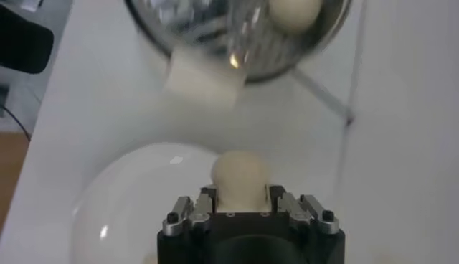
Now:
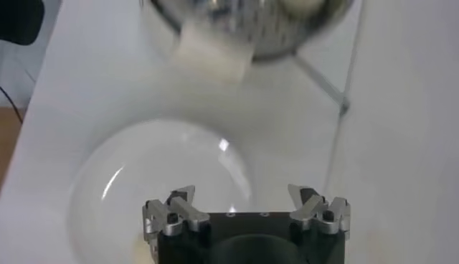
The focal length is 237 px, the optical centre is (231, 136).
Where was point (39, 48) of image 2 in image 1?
[48, 75]
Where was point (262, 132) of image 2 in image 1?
[266, 148]
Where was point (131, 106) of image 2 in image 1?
[132, 129]
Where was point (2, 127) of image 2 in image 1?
[14, 152]
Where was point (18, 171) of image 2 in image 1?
[20, 198]
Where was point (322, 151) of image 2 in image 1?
[329, 165]
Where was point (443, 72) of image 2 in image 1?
out of view
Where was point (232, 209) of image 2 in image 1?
hidden
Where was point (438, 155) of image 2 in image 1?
out of view
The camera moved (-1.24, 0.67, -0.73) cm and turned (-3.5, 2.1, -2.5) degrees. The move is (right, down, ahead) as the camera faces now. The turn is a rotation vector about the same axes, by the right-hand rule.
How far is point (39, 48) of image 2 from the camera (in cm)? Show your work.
Same point in image 1: (48, 75)
Lens distortion: small
Corrected for the turn = (48, 75) rotated by (3.5, -2.1, 2.5) degrees = (33, 49)
Disparity in x = 33 - 39 = -6 px, too small to triangulate
Estimated depth ≈ 78.1 cm
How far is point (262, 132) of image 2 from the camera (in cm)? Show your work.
Same point in image 1: (266, 148)
Lens distortion: small
Corrected for the turn = (266, 148) rotated by (3.5, -2.1, 2.5) degrees = (257, 135)
Disparity in x = 257 - 262 = -5 px, too small to triangulate
Estimated depth ≈ 50.1 cm
